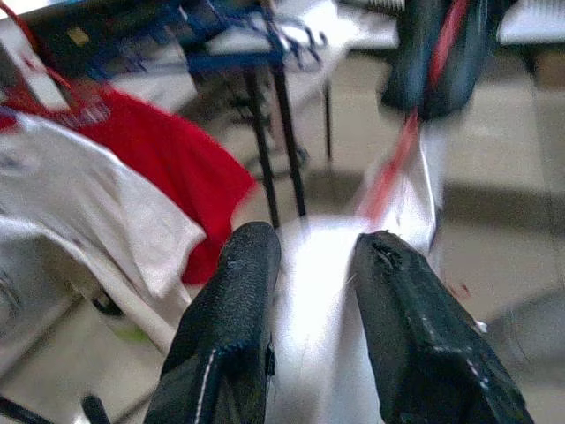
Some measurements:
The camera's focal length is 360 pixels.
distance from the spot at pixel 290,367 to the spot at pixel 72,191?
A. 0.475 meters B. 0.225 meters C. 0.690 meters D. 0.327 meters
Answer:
A. 0.475 meters
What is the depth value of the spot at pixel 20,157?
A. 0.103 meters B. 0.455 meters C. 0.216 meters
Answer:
B. 0.455 meters
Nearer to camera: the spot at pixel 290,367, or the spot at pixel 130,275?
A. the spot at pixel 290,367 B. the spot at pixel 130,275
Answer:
A. the spot at pixel 290,367
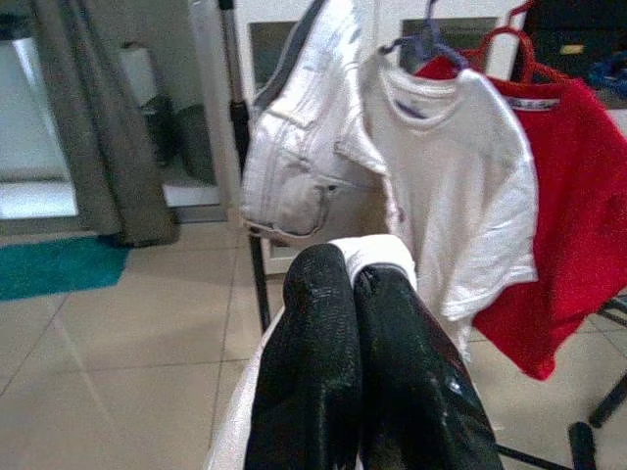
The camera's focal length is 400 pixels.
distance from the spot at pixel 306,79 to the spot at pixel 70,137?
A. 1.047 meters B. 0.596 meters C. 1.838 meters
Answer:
A. 1.047 meters
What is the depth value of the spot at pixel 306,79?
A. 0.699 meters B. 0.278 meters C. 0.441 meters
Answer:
C. 0.441 meters
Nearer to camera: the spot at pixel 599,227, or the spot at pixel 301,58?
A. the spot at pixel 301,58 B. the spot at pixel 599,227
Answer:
B. the spot at pixel 599,227
